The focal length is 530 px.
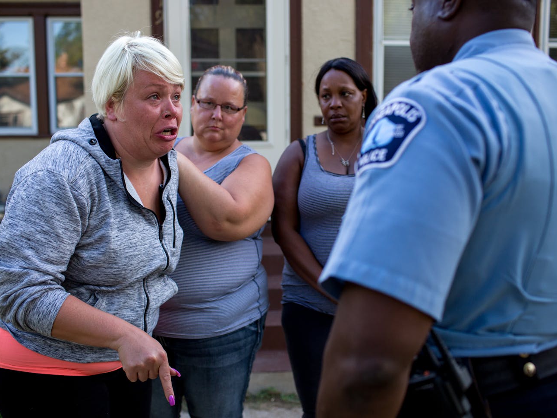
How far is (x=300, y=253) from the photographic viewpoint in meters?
2.37

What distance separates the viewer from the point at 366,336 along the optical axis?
87cm

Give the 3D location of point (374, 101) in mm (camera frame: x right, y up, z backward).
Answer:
(484, 540, -2668)

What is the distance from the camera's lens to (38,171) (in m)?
1.57

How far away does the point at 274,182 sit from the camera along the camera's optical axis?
2.50 meters

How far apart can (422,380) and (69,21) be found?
844 cm

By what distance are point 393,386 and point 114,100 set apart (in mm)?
1334

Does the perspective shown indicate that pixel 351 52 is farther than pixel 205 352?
Yes

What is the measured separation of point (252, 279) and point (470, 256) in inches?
58.0

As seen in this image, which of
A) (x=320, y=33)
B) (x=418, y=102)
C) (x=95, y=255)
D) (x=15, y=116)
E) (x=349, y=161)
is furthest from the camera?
(x=15, y=116)

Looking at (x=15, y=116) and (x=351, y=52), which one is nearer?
(x=351, y=52)

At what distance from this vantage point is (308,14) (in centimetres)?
472

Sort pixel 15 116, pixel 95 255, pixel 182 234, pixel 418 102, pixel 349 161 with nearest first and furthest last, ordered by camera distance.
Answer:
1. pixel 418 102
2. pixel 95 255
3. pixel 182 234
4. pixel 349 161
5. pixel 15 116

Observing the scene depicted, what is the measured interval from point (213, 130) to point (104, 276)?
90 centimetres

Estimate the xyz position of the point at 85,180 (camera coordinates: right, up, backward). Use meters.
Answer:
(-0.60, 0.09, -1.63)

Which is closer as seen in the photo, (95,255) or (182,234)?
(95,255)

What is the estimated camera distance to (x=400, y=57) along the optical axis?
4.95 metres

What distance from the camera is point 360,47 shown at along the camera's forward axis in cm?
475

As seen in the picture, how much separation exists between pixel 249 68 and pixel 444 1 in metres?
3.99

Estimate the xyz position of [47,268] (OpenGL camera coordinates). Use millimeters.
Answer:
(-676, -175, -1543)

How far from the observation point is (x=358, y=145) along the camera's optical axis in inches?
101

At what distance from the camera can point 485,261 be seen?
0.98 meters

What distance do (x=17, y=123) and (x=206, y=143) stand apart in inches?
280
